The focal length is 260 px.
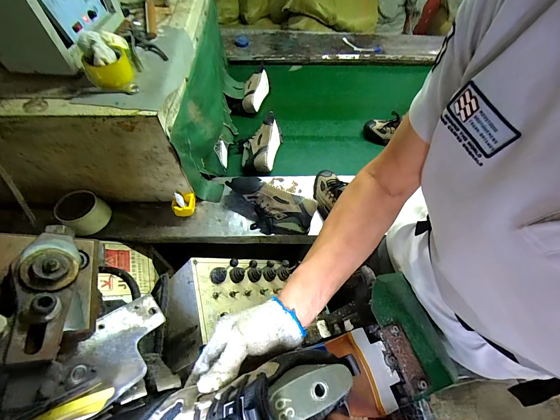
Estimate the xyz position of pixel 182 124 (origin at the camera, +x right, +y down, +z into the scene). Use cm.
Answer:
(-26.3, -23.0, 70.5)

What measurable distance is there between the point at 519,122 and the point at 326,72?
4.019 feet

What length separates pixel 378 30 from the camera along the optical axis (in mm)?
1943

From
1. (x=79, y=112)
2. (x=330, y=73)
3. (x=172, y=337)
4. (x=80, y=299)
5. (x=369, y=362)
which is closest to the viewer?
(x=80, y=299)

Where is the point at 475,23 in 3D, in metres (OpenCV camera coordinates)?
(0.163, -0.155, 0.219)

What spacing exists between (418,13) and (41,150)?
2.563 m

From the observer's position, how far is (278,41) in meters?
1.330

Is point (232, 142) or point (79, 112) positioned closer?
point (79, 112)

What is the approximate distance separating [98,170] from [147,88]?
10.78 inches

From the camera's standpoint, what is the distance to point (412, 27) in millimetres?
2101

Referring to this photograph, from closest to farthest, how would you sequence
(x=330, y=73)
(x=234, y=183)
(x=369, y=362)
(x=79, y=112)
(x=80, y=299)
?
(x=80, y=299), (x=369, y=362), (x=79, y=112), (x=234, y=183), (x=330, y=73)

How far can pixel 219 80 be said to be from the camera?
1.044 m

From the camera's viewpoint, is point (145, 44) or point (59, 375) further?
point (145, 44)

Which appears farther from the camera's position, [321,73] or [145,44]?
[321,73]

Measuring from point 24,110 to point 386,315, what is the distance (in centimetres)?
83.4

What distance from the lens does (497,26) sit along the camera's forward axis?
197 millimetres

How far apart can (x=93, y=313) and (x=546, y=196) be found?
0.402 meters

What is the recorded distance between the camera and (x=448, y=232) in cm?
29.9

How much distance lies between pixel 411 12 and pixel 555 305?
253.1 centimetres

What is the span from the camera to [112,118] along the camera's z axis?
0.575m

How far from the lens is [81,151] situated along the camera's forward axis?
0.653 metres

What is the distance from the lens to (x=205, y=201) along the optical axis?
860 millimetres

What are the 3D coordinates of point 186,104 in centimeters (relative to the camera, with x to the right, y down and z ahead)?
(-26.4, -29.7, 73.9)
